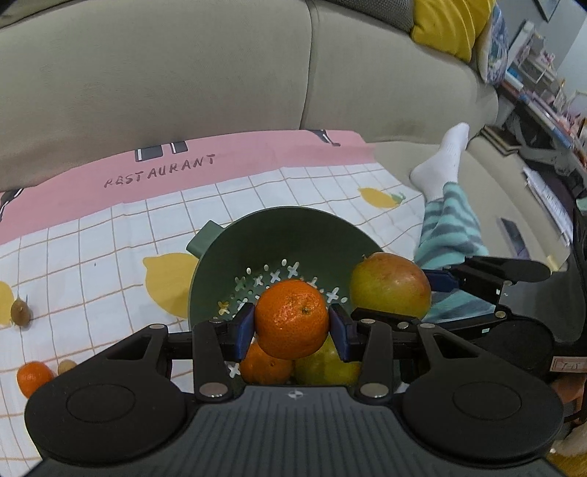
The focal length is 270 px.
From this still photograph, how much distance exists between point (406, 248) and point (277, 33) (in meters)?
0.408

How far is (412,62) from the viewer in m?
0.512

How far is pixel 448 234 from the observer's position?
0.328 metres

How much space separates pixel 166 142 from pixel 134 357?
398mm

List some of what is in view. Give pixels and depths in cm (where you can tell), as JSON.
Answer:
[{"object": "kiwi", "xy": [19, 311]}, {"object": "orange mandarin", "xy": [291, 317], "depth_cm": 13.0}, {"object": "beige sofa", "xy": [183, 73], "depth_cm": 32.9}, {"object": "small pale fruit", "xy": [66, 366]}, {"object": "yellow-green fruit", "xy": [327, 366], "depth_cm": 20.9}, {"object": "green colander bowl", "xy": [271, 235], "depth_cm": 26.2}]

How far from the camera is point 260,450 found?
0.134 ft

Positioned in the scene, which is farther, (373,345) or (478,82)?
(478,82)

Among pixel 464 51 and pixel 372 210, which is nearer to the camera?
pixel 372 210

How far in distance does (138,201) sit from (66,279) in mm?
133

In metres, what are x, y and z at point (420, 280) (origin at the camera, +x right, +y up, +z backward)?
(0.092, -0.025, -0.184)

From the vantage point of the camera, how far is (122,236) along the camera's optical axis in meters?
0.266

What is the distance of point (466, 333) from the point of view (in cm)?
12.3

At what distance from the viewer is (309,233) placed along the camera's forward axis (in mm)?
274

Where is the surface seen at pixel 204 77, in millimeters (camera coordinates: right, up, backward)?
(-140, 261, -350)

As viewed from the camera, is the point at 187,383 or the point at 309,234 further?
the point at 309,234

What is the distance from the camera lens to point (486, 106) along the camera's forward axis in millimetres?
757

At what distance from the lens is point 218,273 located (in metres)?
0.230

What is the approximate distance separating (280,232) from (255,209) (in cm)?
9.0
